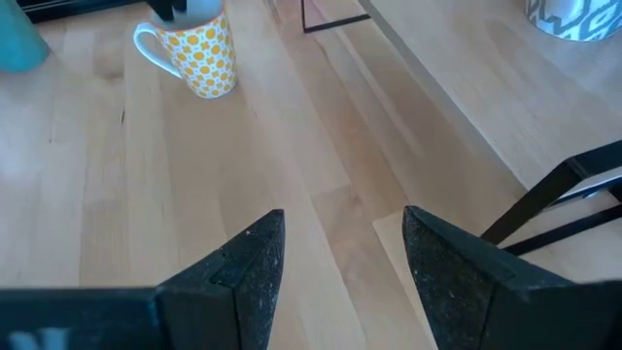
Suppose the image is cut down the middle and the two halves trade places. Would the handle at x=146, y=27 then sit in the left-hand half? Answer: no
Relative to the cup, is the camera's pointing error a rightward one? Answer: yes
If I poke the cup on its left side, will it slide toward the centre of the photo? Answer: yes
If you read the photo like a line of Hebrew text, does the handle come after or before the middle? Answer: after
